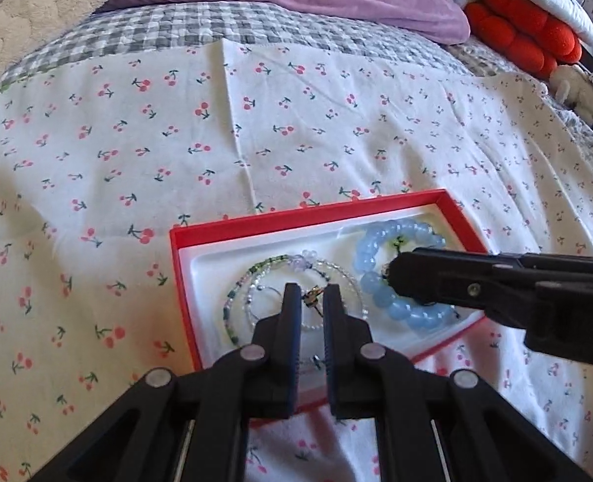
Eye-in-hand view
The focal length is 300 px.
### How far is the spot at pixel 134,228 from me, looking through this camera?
18 centimetres

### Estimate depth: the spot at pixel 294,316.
10 centimetres

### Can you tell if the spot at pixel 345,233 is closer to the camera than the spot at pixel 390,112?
yes

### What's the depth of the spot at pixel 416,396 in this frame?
6 centimetres

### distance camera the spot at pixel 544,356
18 centimetres

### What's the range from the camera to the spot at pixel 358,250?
17 centimetres

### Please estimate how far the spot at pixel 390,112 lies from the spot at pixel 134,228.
28 centimetres

